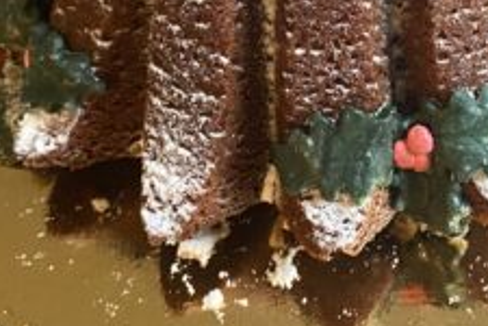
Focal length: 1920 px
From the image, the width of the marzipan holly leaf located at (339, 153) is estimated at twenty-seven millimetres.
